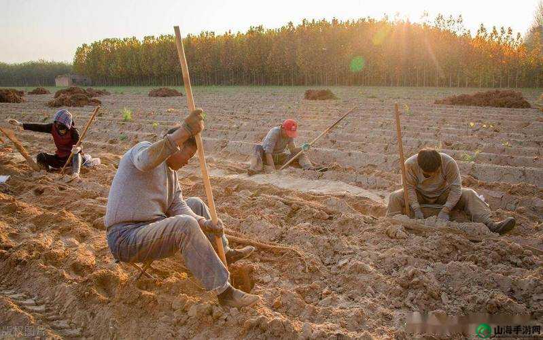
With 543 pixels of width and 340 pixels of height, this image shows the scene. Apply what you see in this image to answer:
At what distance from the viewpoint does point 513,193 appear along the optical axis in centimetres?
569

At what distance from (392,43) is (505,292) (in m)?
29.4

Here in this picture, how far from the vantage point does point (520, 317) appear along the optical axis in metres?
2.93

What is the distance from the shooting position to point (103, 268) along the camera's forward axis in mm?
3490

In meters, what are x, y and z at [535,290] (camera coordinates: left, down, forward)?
(-2.05, 0.93, 3.18)

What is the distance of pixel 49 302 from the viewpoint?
3.12 metres

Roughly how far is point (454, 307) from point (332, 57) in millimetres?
31568

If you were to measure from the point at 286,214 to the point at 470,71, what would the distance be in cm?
2675

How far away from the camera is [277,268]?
3689mm

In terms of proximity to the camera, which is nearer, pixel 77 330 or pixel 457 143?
pixel 77 330

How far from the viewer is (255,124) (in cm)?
1126

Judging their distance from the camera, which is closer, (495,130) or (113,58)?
(495,130)

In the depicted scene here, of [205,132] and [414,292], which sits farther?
[205,132]

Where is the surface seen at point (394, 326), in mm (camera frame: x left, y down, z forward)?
(-871, 1104, 2891)

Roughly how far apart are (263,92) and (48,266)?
2264 cm

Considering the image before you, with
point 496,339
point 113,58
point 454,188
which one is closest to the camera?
point 496,339

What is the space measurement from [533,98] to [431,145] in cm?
1267

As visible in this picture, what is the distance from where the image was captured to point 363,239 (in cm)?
425

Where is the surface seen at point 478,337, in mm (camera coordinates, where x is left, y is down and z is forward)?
(-1417, 1145, 2791)

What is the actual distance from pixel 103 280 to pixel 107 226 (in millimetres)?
584

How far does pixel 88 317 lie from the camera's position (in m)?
2.94

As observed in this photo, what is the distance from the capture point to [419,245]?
13.1ft

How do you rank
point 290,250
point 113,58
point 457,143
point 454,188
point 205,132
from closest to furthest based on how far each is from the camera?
point 290,250 < point 454,188 < point 457,143 < point 205,132 < point 113,58
